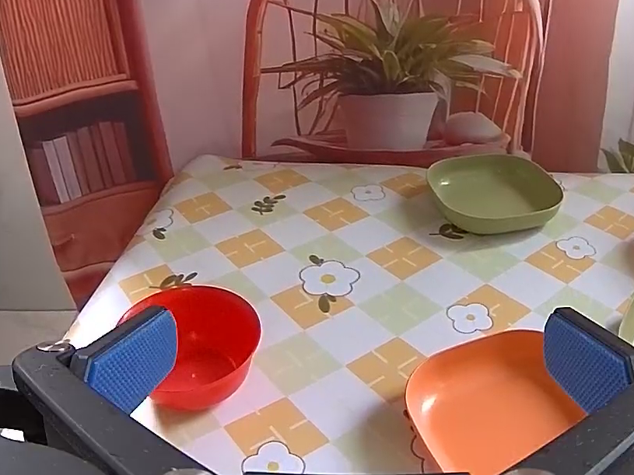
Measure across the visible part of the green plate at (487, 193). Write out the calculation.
Physical size ≈ 14.6 cm
Edge pixels: (437, 201), (559, 184)
Apparent size = √((559 - 437)² + (201 - 184)²) = 123 px
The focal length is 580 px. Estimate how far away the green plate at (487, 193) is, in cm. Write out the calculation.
Depth = focal length · physical size / apparent size = 580 · 14.6 / 123 = 68.8 cm
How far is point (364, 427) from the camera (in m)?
0.40
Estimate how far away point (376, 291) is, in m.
0.54
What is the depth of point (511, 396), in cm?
41.3
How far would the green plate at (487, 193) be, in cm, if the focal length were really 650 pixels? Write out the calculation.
Depth = focal length · physical size / apparent size = 650 · 14.6 / 123 = 77.2 cm
